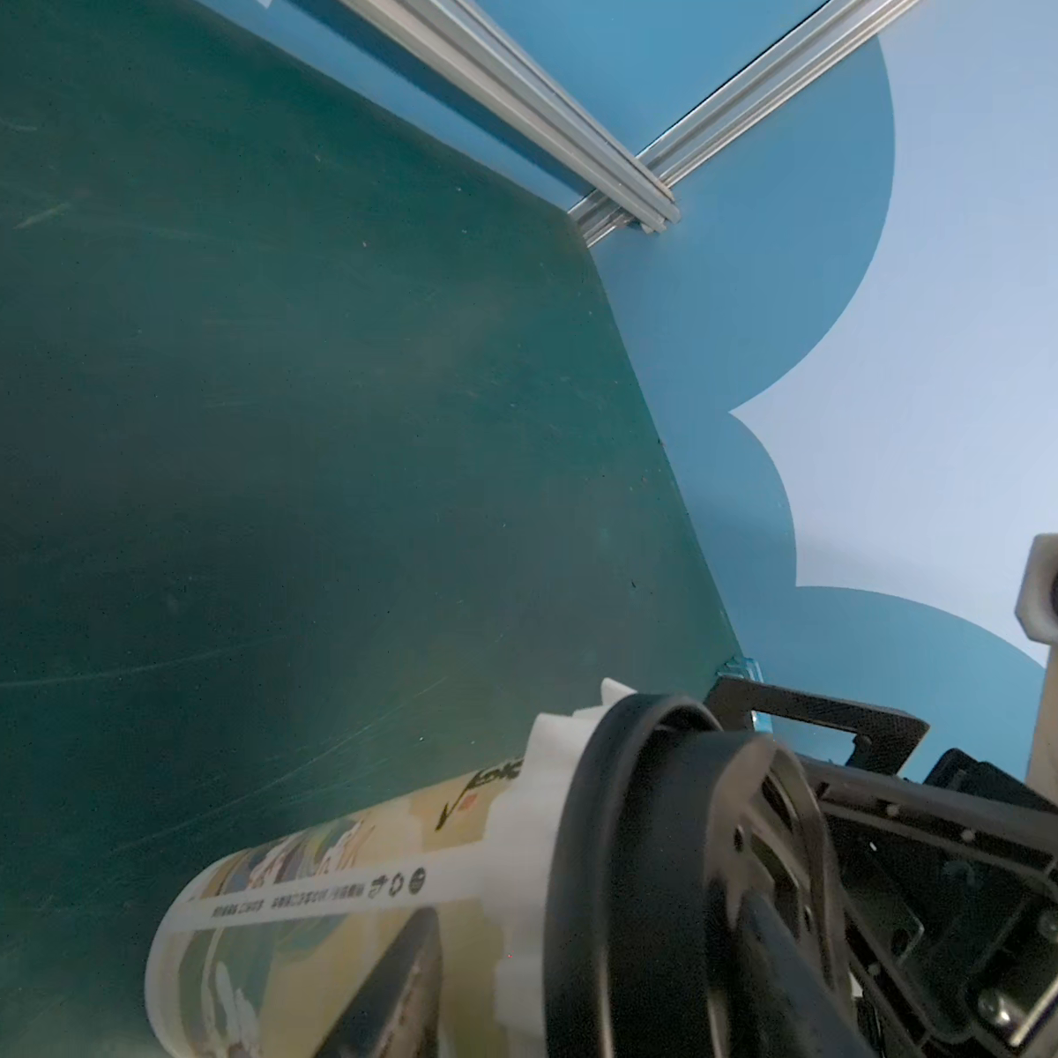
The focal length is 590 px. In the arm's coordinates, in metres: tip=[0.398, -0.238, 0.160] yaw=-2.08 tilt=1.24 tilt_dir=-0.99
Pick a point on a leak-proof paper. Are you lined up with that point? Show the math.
Leak-proof paper: at (545, 737)
Going straight down, the gripper lands at: (261, 906)
Gap right in the image ≈ 0.001 m
Gap up in the image ≈ 0.026 m
Image right, in the arm's axes = (cos(yaw), sin(yaw)) = (cos(-2.08), sin(-2.08)) = (-0.487, -0.873)
Image up, in the arm's axes = (-sin(yaw), cos(yaw)) = (0.873, -0.487)
Move = gap right · image right + gap up · image up = 0.001 · (-0.487, -0.873) + 0.026 · (0.873, -0.487) = (0.022, -0.014) m
Goal = tip + move = (0.398, -0.238) + (0.022, -0.014) = (0.420, -0.252) m
Distance to move = √(0.022² + (-0.014)²) = 0.026 m
Lined up (within 0.02 m)? 0.026 ≥ 0.02, so no
